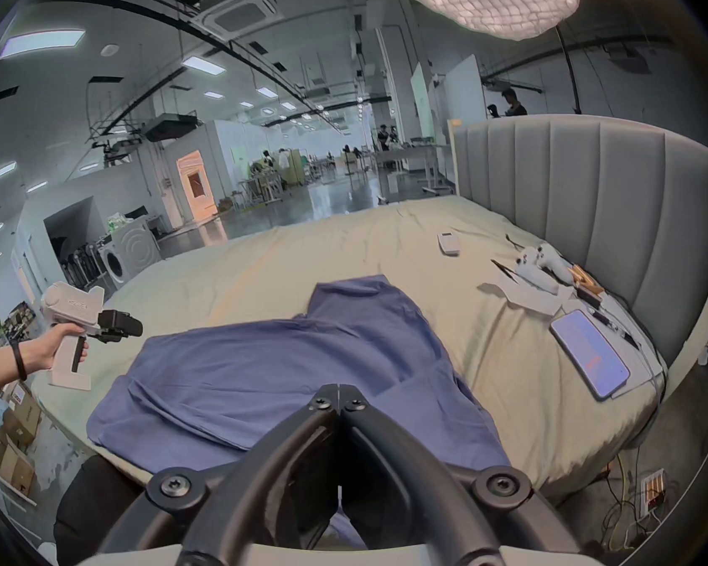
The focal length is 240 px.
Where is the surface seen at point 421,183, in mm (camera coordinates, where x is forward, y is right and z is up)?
(4156, 1290, 1870)

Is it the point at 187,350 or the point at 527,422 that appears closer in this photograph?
the point at 527,422

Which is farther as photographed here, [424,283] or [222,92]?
[222,92]

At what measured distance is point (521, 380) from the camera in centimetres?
25.7

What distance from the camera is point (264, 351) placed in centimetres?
39.3

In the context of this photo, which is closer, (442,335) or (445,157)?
(442,335)

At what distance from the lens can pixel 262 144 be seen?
6.219m

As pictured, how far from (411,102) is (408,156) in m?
2.964

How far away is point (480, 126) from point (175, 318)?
120.3 centimetres

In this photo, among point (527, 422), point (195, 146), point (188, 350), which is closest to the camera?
point (527, 422)

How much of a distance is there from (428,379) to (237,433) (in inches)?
10.60

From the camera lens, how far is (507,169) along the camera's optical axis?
617 millimetres

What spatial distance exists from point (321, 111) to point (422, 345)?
759.0 centimetres

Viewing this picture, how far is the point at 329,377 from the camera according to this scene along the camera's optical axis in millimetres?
330

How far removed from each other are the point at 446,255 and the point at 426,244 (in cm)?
8.7

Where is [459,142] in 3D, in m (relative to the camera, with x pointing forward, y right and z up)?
(0.888, 0.480, 0.627)

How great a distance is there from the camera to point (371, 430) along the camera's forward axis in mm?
72

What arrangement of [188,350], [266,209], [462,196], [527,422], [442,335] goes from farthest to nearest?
[266,209] → [462,196] → [188,350] → [442,335] → [527,422]

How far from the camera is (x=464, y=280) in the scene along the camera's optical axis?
0.474m

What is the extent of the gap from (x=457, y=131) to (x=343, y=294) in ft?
3.099

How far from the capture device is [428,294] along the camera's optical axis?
45.8 cm

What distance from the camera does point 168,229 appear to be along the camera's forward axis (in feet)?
19.174

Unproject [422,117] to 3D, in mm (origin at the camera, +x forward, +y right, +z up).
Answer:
(3433, 1247, 2904)
